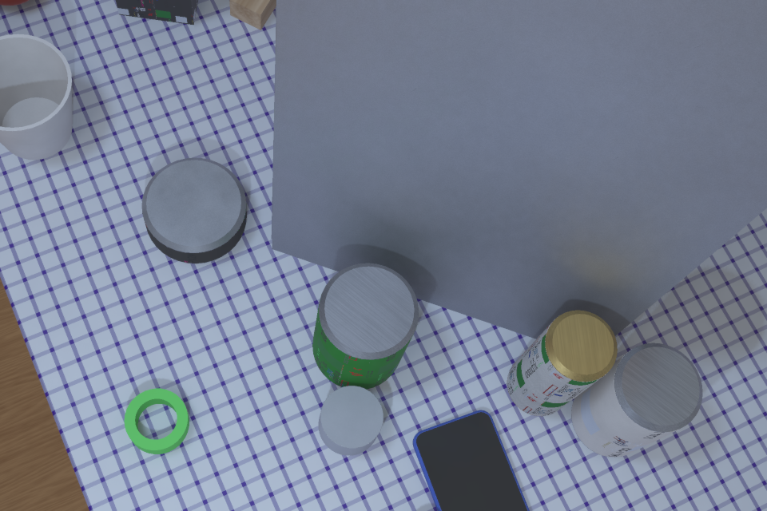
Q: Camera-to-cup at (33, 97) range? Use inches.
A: 35.6
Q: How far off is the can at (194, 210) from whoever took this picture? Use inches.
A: 33.5
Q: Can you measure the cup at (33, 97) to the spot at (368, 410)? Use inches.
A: 15.8
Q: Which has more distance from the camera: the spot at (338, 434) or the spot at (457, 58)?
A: spot at (338, 434)
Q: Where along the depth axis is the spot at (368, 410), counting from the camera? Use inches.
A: 31.9
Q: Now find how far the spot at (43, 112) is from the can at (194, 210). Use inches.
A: 6.8
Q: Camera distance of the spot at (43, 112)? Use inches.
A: 35.5
